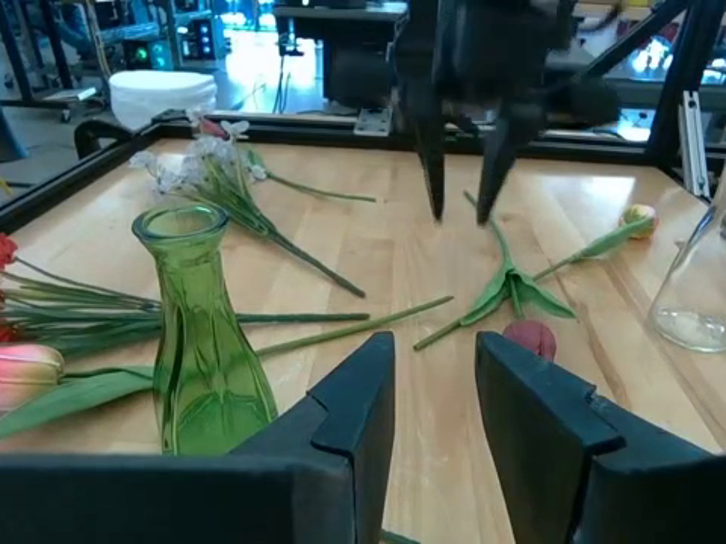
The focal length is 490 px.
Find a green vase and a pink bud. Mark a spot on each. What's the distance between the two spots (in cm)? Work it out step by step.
Green vase: pixel (214, 393), depth ≈ 22.8 cm
Pink bud: pixel (2, 377), depth ≈ 24.6 cm
Gap in the image plane ≈ 11.4 cm
Depth gap = 24.6 − 22.8 = 1.8 cm
Distance = √(gap in the image plane² + depth gap²) = √(11.4² + 1.8²) = 11.5 cm
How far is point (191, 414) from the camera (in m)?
0.225
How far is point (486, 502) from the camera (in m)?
0.232
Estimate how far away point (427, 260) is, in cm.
43.8
